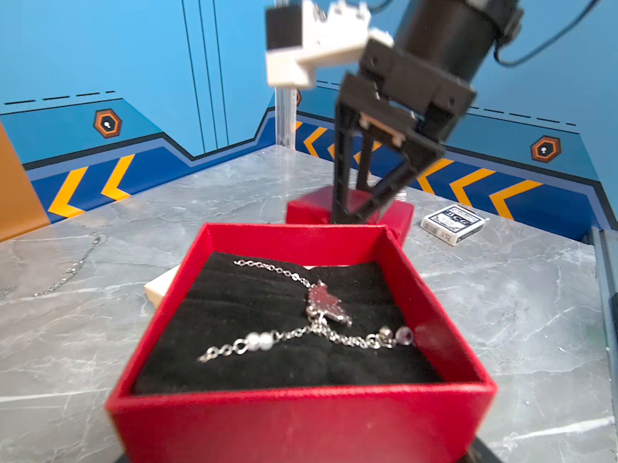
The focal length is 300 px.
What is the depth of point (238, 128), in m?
0.744
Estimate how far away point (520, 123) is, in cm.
55.2
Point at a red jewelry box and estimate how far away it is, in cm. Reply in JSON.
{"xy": [192, 425], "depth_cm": 5.8}
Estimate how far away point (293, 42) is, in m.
0.203
